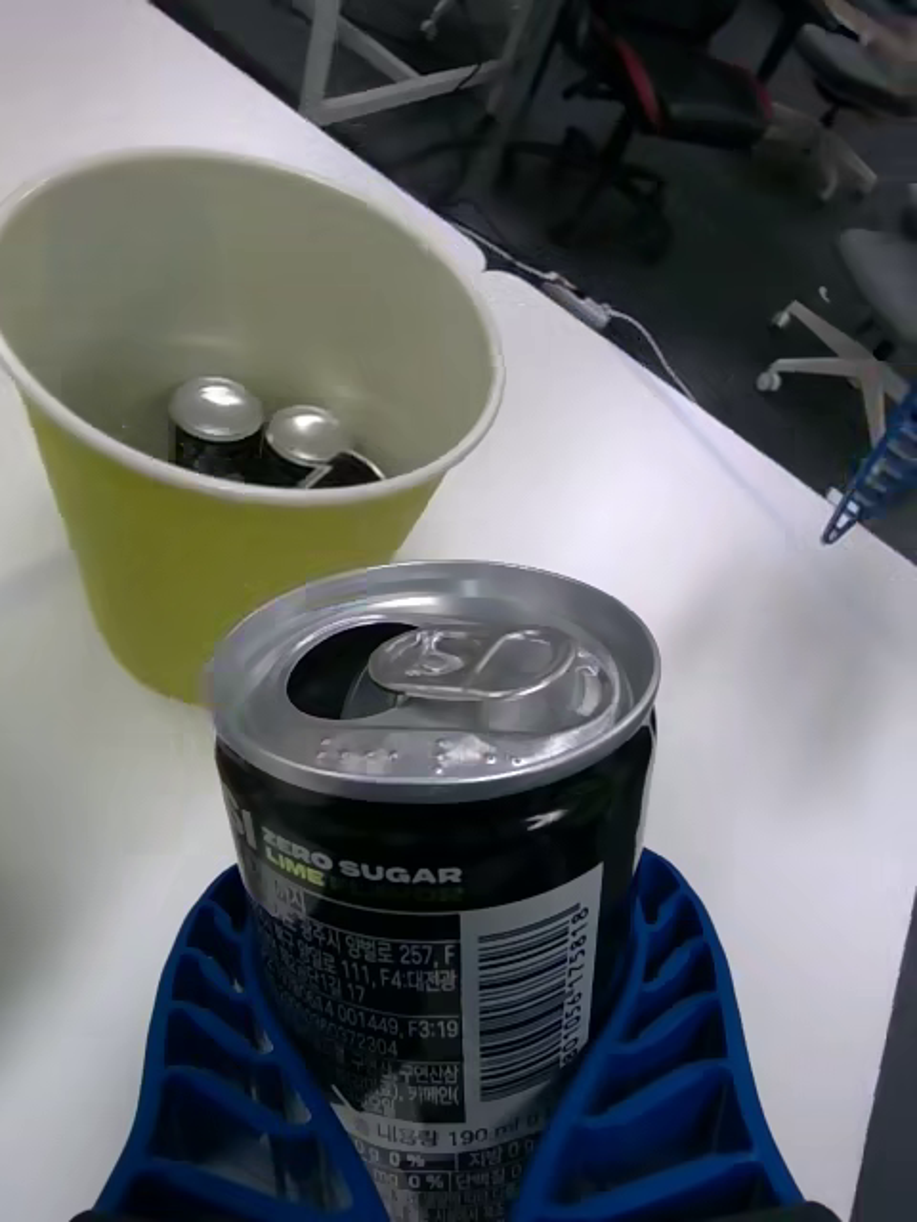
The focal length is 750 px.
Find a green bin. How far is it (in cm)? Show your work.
Location: (134, 537)
Opposite edges: (45, 467), (485, 308)
Span in the image = sqrt((485 - 45)^2 + (467 - 308)^2) = 468 px
True span ≈ 20.2 cm
Depth = focal length * true span / span in the image = 750 * 20.2 / 468 = 32.4 cm
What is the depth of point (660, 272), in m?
2.505
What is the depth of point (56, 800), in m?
0.390
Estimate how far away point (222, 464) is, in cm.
40.9
